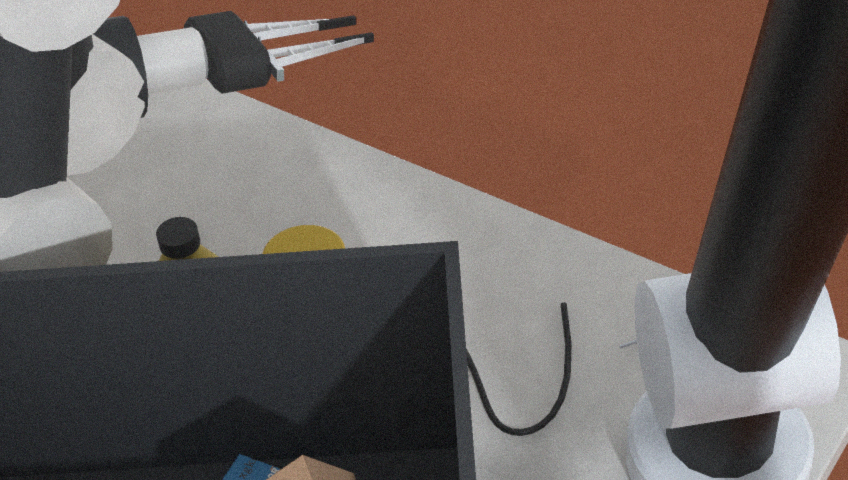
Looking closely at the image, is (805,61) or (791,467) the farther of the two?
(791,467)

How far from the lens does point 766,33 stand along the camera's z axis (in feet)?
2.354

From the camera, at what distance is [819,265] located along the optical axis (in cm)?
85.2

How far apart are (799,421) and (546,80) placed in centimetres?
186.2

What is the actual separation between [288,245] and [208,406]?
0.137 m

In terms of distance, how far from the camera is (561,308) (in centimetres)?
122.6

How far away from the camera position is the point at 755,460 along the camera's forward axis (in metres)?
1.053

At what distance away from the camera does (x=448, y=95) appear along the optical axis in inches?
113.51

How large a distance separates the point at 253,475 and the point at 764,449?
365 mm

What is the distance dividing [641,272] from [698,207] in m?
1.403

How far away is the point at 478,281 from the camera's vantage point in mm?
1260

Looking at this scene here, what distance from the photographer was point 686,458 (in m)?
1.064

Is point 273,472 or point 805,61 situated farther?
point 273,472

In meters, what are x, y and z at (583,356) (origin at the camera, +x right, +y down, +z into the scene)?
(0.130, 0.095, 1.194)

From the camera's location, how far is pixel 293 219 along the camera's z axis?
52.25 inches

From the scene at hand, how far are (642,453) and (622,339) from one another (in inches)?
5.73

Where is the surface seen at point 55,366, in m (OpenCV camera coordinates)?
(-0.263, 0.090, 1.047)

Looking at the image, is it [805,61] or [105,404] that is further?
[105,404]

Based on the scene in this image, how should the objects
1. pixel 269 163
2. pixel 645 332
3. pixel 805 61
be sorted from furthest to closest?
1. pixel 269 163
2. pixel 645 332
3. pixel 805 61

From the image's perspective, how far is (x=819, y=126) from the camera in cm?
72.6

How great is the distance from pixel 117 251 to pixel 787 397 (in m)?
0.621

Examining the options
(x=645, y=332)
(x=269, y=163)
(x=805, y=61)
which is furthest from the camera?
(x=269, y=163)

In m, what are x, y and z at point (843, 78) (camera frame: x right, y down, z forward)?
(0.198, -0.076, 0.691)
